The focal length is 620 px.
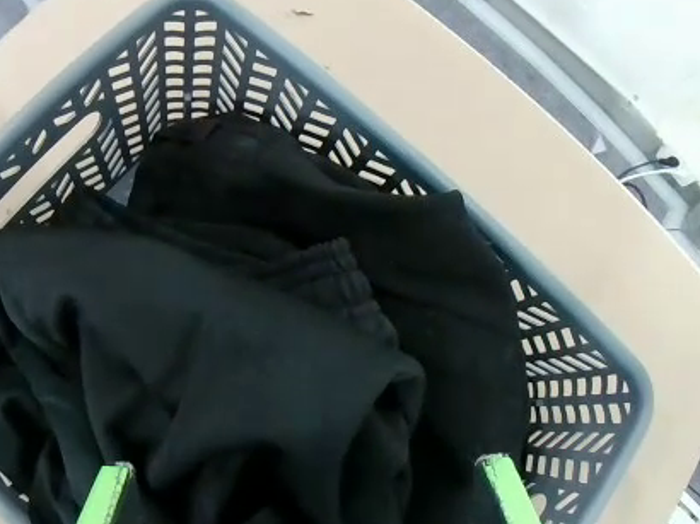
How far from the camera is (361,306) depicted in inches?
9.47

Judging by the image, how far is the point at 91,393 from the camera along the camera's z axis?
0.180 metres

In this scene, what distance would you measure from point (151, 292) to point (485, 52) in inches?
60.20

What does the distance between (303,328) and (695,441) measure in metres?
0.409

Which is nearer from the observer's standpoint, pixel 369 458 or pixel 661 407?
pixel 369 458

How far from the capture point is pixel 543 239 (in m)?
0.421

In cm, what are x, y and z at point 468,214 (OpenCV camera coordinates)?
(4.9, -2.0, 25.0)

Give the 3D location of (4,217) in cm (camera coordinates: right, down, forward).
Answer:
(-15.8, -2.1, 25.1)

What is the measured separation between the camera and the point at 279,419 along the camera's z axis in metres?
0.159

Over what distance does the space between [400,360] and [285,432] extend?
1.48 inches

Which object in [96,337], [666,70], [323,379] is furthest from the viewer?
[666,70]

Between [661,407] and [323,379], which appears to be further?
[661,407]

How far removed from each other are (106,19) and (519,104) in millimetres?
300

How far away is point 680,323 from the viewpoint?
44.5cm

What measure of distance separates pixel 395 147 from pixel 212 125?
0.290ft

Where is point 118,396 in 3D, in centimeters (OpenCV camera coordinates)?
(-7.1, 4.2, 17.8)

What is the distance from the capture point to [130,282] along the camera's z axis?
7.32 inches

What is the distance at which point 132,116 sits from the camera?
30.1 cm

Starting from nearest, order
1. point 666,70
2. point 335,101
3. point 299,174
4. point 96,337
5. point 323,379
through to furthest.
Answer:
point 323,379 → point 96,337 → point 299,174 → point 335,101 → point 666,70

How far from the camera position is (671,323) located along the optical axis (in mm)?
442

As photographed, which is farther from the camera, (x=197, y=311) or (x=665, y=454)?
(x=665, y=454)

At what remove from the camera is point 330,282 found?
24.3 centimetres

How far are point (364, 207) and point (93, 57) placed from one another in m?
0.131
